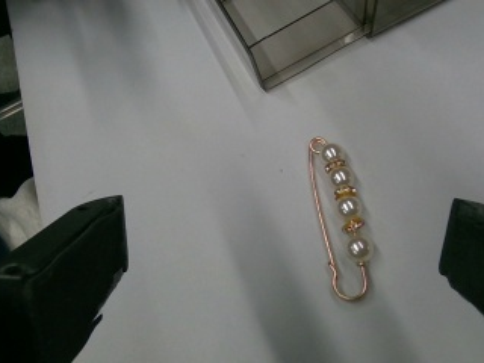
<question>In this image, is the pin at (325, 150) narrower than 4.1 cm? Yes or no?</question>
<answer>yes</answer>
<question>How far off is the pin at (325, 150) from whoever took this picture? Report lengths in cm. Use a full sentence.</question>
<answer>The estimated depth of the pin at (325, 150) from the camera is 15.7 cm.</answer>
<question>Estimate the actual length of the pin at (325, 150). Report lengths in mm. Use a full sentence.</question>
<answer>The physical length of the pin at (325, 150) comes to roughly 73 mm.</answer>
